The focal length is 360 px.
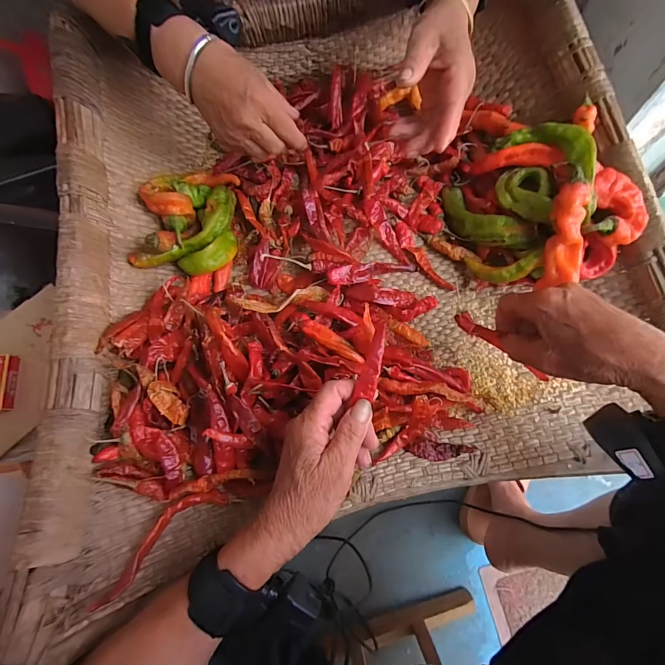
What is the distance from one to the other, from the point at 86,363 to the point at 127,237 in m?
0.151

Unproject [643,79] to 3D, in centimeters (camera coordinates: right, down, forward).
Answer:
(53.2, -43.2, 61.6)

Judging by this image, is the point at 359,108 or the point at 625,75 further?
the point at 625,75

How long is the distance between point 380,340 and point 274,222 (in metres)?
0.238

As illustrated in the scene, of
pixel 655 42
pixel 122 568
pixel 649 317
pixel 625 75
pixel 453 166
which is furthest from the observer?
pixel 625 75

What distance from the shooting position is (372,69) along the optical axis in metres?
0.503

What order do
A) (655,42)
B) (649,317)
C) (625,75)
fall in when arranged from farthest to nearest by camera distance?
(625,75)
(655,42)
(649,317)

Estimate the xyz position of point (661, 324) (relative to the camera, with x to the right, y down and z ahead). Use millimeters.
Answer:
(347, -8, 380)

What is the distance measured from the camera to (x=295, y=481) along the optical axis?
0.254 metres

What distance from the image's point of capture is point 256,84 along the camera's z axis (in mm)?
333

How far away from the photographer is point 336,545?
67.5 centimetres

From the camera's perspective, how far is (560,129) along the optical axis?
1.221 ft

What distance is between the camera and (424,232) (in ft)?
1.457

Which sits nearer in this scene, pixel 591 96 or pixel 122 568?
pixel 122 568

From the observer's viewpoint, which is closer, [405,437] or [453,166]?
[405,437]

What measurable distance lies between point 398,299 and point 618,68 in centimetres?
69.1

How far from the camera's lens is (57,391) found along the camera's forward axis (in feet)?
0.956

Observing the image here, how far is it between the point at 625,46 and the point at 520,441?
75.7 cm

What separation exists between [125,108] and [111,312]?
0.260 m

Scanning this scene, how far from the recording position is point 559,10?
1.309 ft

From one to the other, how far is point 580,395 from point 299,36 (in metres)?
0.537

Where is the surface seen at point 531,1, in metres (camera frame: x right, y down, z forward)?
(0.231, -0.383, 0.417)

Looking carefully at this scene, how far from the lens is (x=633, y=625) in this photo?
297 mm
